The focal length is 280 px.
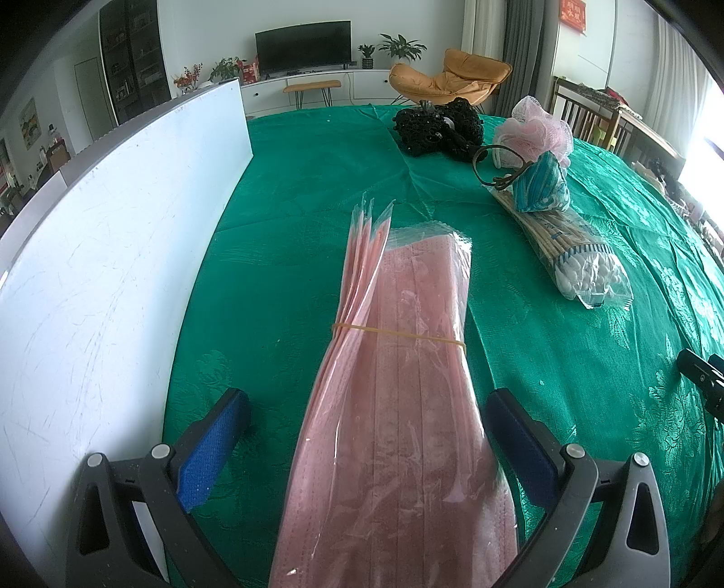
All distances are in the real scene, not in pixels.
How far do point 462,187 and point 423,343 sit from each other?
174 millimetres

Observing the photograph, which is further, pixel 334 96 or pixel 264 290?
pixel 334 96

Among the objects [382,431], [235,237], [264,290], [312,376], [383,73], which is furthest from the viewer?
[383,73]

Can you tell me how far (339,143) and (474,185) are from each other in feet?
0.53

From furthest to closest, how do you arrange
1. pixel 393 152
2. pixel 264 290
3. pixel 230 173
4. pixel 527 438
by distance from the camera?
1. pixel 393 152
2. pixel 230 173
3. pixel 264 290
4. pixel 527 438

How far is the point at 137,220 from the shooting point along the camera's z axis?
0.09 metres

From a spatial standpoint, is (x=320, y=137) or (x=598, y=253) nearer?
(x=598, y=253)

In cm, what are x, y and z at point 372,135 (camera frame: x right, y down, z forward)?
(0.8, -21.7, 29.4)

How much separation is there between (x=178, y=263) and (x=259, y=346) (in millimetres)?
74

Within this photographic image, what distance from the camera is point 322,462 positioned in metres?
0.09

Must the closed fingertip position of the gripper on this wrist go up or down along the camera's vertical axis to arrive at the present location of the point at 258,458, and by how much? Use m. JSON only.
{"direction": "down", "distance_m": 0.026}

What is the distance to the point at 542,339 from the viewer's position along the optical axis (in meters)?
0.13

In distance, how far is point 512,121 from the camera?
0.670ft

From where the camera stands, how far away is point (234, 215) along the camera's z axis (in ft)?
0.65

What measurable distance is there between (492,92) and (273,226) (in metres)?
2.85

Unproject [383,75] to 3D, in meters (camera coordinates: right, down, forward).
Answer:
(0.161, -2.144, 1.859)

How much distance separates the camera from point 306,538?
6.9 centimetres

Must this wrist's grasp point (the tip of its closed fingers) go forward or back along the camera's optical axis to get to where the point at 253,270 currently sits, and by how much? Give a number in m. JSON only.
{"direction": "forward", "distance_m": 0.029}

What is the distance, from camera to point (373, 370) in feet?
0.35

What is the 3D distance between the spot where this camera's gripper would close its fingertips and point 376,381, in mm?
29

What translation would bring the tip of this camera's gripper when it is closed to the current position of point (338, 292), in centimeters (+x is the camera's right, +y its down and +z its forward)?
(-1.4, -4.5, 1.8)

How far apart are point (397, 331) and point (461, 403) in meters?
0.04

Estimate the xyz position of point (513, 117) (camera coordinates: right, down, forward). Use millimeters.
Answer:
(153, -201, 206)

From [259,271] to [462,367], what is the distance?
0.409 ft

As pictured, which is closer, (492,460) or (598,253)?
(492,460)

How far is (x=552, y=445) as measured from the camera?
6.5 cm

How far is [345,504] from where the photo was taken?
79mm
